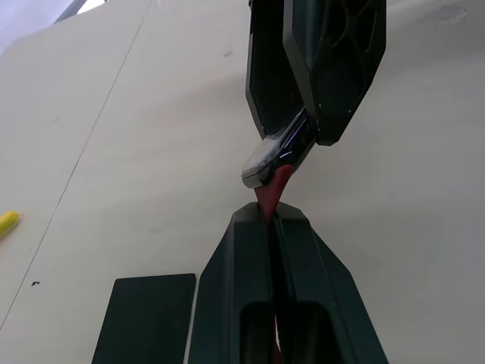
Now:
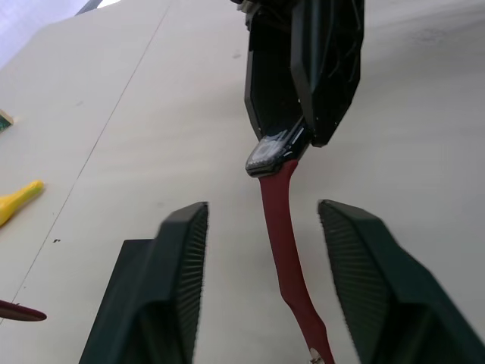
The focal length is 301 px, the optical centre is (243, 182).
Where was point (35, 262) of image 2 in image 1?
[10, 312]
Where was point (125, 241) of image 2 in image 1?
[117, 280]
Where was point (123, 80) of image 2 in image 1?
[104, 90]
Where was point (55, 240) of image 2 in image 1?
[34, 283]
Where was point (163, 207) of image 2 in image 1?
[158, 236]
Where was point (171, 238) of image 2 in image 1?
on the gripper
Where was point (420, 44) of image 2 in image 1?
[440, 24]
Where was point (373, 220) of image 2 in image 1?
on the gripper
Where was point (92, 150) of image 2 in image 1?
[73, 171]
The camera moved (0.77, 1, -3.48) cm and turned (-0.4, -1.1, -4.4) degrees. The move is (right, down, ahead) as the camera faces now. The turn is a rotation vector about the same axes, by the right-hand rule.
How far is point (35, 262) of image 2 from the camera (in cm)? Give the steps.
In image 1: (10, 312)
Lens distortion: small
With the camera's turn undone = (10, 312) rotated by (0.4, 1.1, 4.4) degrees = (11, 290)
Disparity in y = 290 - 262 = 28 px
Pixels from centre = 290 - 182 = 108 px
Depth = (focal length × move down - pixels from centre × move ahead) / disparity = (301 × 1 - 108 × (-3.48)) / 28 = (301 - (-375.84)) / 28 = 676.84 / 28 = 24.2 cm
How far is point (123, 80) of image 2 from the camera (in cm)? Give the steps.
In image 1: (104, 90)
Lens distortion: small
With the camera's turn undone = (104, 90) rotated by (0.4, 1.1, 4.4) degrees = (118, 78)
Disparity in x = 118 - 123 = -5 px, too small to triangulate
Depth by eye ≈ 37.6 cm
